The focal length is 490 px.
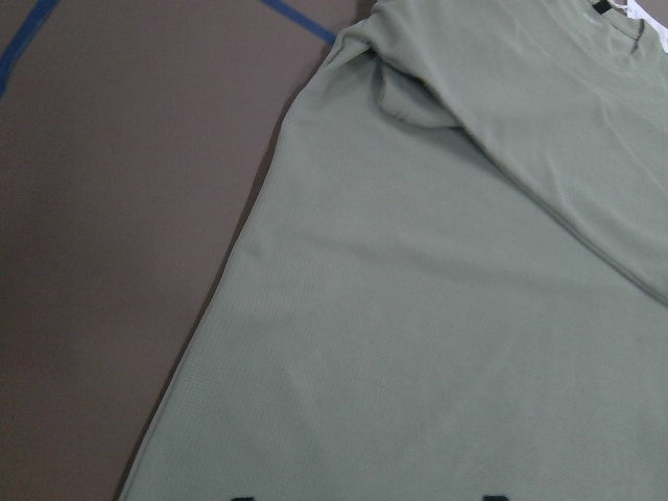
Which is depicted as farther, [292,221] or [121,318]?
[292,221]

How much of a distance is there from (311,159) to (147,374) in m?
0.163

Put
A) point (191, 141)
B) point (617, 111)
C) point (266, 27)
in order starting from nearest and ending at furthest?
point (191, 141) → point (266, 27) → point (617, 111)

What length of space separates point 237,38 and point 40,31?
112mm

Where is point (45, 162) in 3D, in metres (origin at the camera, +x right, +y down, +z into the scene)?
(-0.146, -0.046, 0.244)

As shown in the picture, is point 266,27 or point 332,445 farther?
point 266,27

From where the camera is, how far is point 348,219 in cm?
32.0

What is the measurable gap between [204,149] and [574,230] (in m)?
0.321

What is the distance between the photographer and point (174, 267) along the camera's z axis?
26.3cm

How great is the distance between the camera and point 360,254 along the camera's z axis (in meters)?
0.319

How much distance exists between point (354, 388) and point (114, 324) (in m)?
0.142

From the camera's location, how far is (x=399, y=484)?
0.977 ft

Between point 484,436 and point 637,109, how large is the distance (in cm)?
40.7

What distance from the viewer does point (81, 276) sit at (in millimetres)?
241

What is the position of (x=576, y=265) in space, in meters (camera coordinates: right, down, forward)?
(0.209, 0.011, 0.419)

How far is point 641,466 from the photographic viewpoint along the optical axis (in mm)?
404

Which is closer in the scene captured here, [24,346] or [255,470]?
[24,346]

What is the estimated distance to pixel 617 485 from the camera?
0.386m

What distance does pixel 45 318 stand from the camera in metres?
0.230

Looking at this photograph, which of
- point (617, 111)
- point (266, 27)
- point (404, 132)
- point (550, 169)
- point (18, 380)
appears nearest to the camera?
point (18, 380)

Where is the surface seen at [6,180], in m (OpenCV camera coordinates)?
(-0.159, -0.036, 0.234)

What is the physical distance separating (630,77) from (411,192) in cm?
35.7

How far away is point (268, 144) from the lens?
0.307 m
